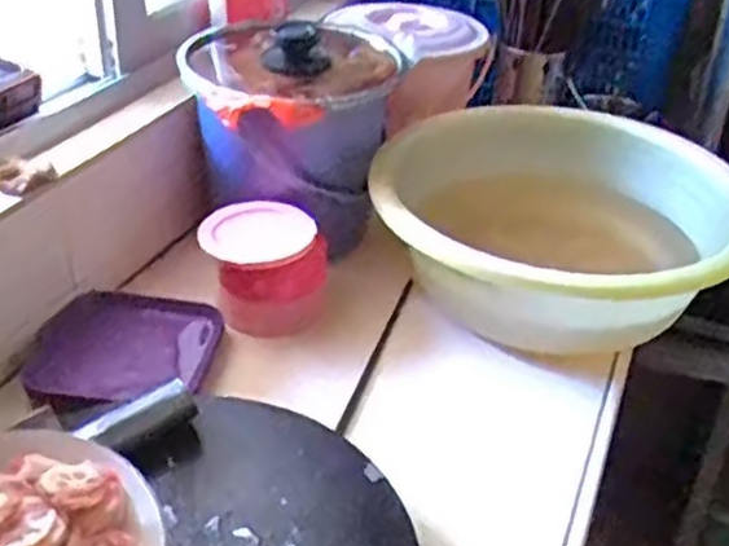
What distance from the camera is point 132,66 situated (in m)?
0.867

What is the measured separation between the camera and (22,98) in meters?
0.766

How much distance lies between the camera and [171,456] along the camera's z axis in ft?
2.015

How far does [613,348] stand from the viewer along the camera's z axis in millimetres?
789

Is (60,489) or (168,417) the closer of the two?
(60,489)

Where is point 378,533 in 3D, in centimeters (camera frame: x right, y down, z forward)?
(1.0, 17.4, 57.0)

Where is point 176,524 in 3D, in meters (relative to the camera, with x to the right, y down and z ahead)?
(-0.124, 0.166, 0.568)

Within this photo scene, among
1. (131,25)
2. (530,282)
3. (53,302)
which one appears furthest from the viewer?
(131,25)

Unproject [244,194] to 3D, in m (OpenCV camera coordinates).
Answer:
(-0.123, -0.080, 0.874)

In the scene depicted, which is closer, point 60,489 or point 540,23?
point 60,489

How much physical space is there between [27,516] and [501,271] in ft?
1.300

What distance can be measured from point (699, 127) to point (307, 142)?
0.663m

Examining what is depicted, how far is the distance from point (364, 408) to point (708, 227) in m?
0.395

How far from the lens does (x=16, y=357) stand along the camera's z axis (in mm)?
740

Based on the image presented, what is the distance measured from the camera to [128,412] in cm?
61.1

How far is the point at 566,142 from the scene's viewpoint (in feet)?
3.139

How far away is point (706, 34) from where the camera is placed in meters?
1.075

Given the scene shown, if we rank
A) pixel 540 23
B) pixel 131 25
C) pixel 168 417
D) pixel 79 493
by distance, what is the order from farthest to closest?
pixel 540 23 → pixel 131 25 → pixel 168 417 → pixel 79 493

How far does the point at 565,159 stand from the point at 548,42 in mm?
183

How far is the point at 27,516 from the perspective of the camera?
1.561ft

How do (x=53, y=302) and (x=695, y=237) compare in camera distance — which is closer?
(x=53, y=302)

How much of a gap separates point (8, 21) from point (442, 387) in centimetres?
54.3

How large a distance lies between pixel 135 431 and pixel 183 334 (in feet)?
0.613
